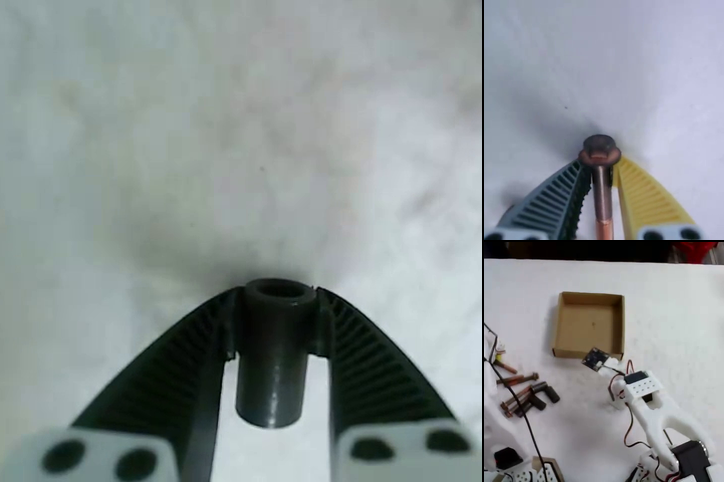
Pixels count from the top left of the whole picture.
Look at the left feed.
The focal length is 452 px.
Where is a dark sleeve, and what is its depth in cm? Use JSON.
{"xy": [275, 354], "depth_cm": 11.6}
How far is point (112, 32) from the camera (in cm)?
10.8
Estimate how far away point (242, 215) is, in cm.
12.3
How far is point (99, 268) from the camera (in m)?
0.12
